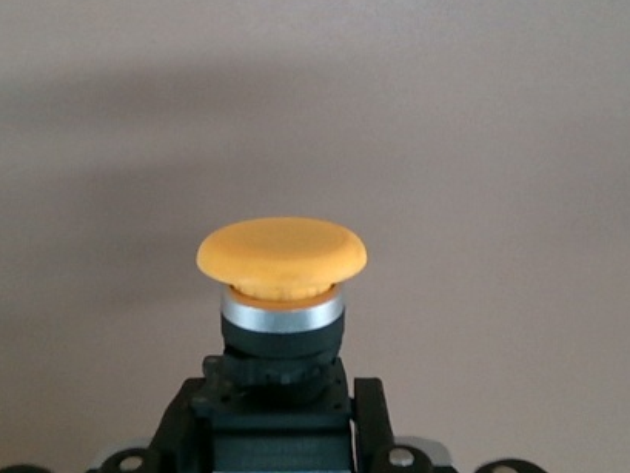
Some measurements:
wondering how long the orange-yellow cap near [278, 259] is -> 3.7 centimeters, roughly.
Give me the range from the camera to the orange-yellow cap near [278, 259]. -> Depth: 12.7 centimeters.
